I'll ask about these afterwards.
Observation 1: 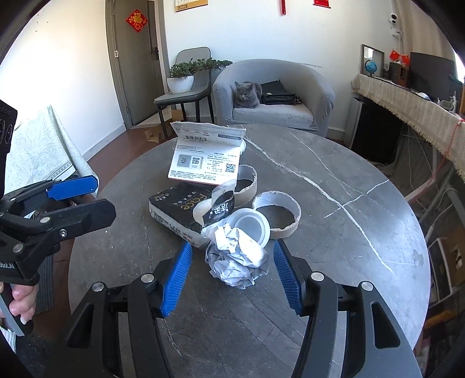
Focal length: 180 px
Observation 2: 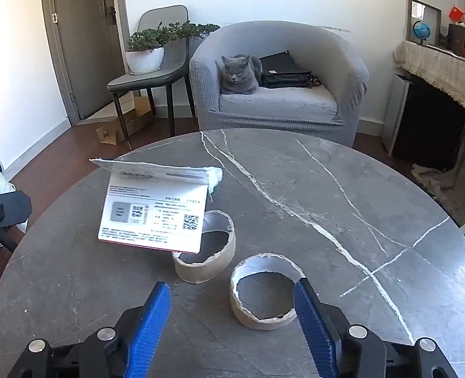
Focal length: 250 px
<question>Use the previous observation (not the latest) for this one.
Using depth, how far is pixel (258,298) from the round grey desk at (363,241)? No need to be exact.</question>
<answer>It comes to 127 mm.</answer>
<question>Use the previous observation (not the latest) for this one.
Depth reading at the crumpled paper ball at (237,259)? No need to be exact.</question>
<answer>The depth is 105 mm.</answer>
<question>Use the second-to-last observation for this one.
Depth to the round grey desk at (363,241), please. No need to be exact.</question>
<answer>Looks like 149 mm.</answer>
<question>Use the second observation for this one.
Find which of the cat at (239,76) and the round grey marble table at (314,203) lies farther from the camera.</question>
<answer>It would be the cat.</answer>
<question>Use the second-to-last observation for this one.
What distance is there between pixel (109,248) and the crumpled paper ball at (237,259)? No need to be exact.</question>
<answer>I'd say 152 mm.</answer>
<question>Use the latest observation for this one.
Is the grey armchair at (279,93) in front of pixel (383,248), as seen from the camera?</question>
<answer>no</answer>
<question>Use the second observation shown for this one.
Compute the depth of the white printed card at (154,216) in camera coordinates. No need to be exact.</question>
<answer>About 171 mm.</answer>
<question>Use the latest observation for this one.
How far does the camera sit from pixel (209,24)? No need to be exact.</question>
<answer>Approximately 1209 mm.</answer>
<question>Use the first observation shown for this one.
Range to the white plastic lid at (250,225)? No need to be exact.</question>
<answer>147 mm or so.</answer>
